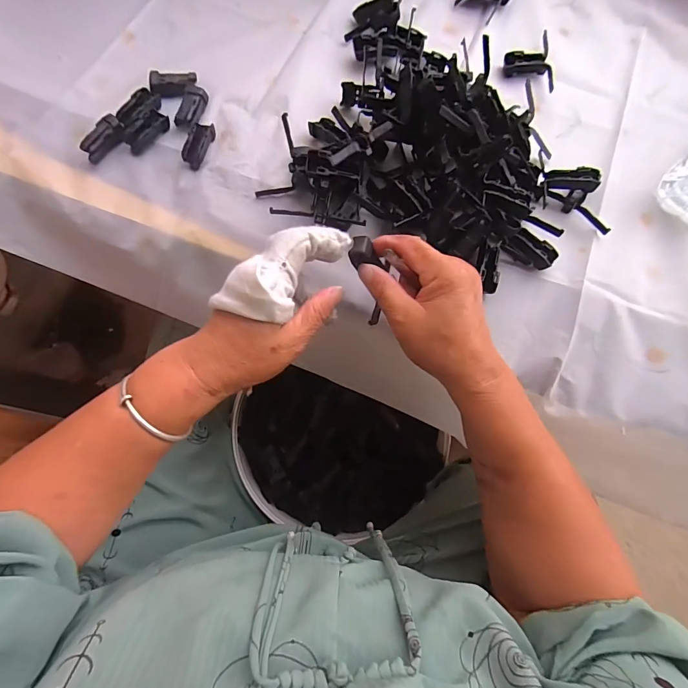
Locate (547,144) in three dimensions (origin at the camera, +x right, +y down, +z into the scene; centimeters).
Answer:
(21.1, -20.6, 38.4)

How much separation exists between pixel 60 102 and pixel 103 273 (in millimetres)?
188

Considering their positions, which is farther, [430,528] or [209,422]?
[209,422]

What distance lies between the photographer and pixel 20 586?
175 millimetres

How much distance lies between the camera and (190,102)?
1.211ft

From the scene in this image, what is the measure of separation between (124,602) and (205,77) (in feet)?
1.522

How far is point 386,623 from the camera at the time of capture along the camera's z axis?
0.211 meters

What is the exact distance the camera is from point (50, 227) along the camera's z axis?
35.4cm

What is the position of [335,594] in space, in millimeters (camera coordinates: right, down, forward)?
(-5, 151, 223)

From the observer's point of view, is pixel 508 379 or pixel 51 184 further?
pixel 51 184

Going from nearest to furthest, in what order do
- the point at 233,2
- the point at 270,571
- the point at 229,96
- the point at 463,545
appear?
the point at 270,571 < the point at 463,545 < the point at 229,96 < the point at 233,2

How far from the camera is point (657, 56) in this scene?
42.0 cm

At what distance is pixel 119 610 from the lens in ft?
0.619

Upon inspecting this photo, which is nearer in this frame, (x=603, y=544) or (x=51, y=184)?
(x=603, y=544)

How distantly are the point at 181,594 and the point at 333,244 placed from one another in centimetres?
23.4

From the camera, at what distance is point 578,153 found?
37.9 cm

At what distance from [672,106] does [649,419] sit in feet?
1.149

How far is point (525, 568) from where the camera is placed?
263 mm

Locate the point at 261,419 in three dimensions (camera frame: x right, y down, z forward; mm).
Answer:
(-105, 96, 473)

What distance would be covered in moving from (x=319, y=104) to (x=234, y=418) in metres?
0.377

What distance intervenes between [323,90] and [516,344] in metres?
0.324

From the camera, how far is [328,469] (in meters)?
0.468

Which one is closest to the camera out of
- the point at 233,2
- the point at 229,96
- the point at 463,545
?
the point at 463,545
